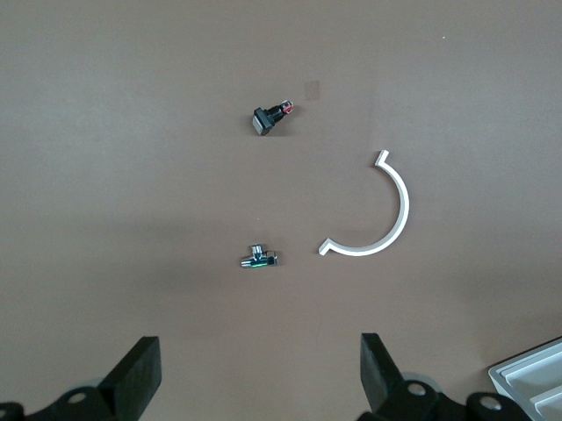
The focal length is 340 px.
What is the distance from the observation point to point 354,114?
539 millimetres

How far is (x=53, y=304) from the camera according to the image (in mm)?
608

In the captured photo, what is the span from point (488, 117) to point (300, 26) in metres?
0.327

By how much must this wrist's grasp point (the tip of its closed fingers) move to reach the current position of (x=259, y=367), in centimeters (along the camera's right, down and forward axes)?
(-3.3, 21.2, 44.4)

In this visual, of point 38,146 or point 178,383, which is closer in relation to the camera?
point 38,146

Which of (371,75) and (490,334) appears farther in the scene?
(490,334)

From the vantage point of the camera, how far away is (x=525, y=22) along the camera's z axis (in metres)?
0.509

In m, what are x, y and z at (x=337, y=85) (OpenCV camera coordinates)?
(0.085, -0.203, 0.534)

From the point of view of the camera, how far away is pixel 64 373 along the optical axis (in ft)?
2.054

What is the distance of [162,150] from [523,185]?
0.589 meters

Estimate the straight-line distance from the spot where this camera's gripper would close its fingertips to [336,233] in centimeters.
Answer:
41.6

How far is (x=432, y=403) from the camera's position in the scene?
98 millimetres

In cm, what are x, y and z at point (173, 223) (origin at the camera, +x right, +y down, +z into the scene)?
(-18.7, 1.5, 57.7)

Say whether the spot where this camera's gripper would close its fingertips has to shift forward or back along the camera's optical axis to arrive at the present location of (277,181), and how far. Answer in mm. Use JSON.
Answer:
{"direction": "forward", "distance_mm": 395}

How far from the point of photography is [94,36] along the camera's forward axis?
0.539 m

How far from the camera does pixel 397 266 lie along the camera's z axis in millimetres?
570

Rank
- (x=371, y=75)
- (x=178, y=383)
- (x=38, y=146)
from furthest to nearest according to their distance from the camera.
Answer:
(x=178, y=383)
(x=38, y=146)
(x=371, y=75)

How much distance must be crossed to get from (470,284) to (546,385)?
0.666 ft

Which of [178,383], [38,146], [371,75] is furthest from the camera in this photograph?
[178,383]

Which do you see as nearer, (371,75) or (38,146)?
(371,75)

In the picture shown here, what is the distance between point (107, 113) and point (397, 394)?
0.598m

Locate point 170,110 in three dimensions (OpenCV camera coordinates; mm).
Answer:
(-183, -168, 551)

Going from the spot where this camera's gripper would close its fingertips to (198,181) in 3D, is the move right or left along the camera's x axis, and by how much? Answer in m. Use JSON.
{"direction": "left", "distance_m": 0.130}

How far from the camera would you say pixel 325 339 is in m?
0.595

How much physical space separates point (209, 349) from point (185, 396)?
4.22 inches

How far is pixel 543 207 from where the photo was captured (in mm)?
546

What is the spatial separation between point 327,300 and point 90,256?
42.0cm
